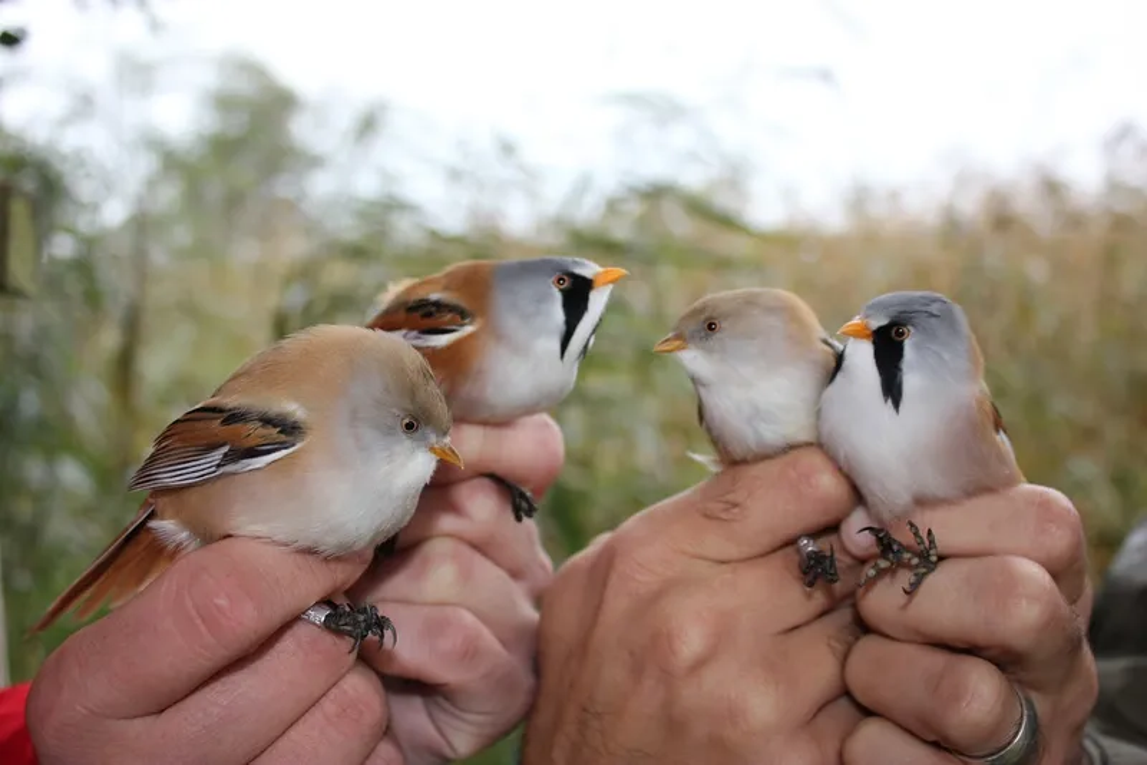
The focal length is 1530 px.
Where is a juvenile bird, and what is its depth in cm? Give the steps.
Location: (286, 466)
Edge pixels: (33, 629), (435, 383)
Apparent size = √((435 − 33)² + (629 − 383)²) = 471 px
True size ≈ 10.6 cm
Depth = focal length × true size ÷ apparent size = 1530 × 10.6 ÷ 471 = 34.4 cm
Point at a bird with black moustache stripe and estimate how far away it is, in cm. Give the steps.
Location: (914, 419)
Edge pixels: (905, 292), (919, 585)
Apparent size = √((919 − 905)² + (585 − 292)²) = 293 px
True size ≈ 6.6 cm
Depth = focal length × true size ÷ apparent size = 1530 × 6.6 ÷ 293 = 34.5 cm
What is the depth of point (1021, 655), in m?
0.344
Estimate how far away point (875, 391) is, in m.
0.343
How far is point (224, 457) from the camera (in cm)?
34.0
